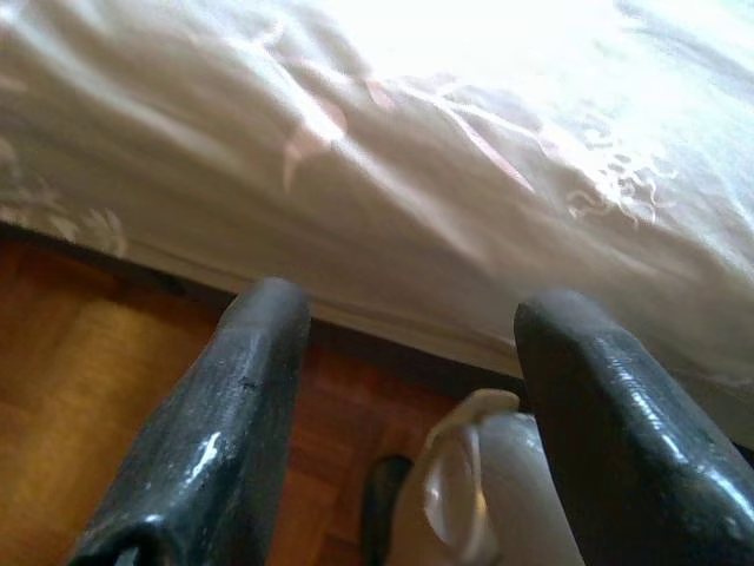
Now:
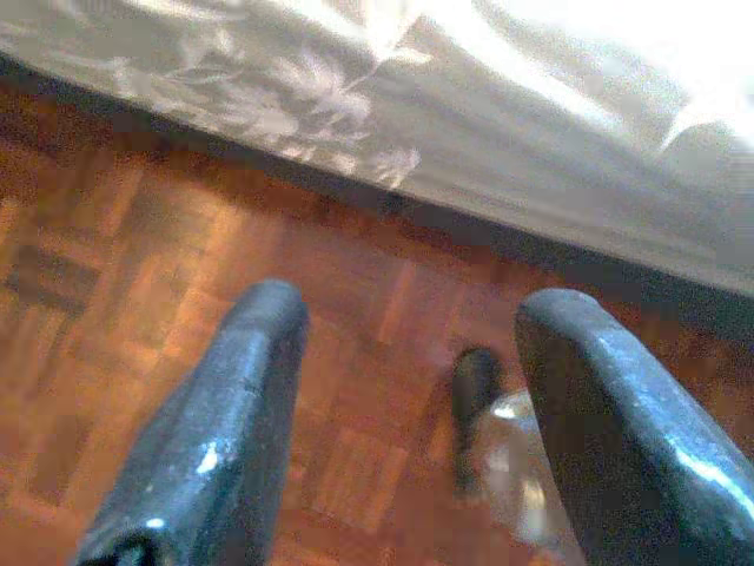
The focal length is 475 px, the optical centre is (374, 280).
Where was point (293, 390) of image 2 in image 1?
on the gripper
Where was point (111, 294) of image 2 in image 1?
out of view
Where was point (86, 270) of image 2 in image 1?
out of view
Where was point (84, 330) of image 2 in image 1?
out of view
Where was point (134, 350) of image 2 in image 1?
out of view
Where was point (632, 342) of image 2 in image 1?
on the gripper
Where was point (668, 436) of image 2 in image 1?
on the gripper
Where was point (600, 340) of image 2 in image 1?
on the gripper
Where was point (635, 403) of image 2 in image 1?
on the gripper
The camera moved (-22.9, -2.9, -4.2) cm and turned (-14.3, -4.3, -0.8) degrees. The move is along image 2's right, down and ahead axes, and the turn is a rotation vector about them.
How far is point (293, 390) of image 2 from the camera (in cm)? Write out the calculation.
In image 1: it moves with the camera, so can't triangulate
Estimated depth ~ 8.6 cm
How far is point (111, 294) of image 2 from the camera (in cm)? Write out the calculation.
In image 1: out of view, so can't triangulate
Estimated depth ~ 70.2 cm
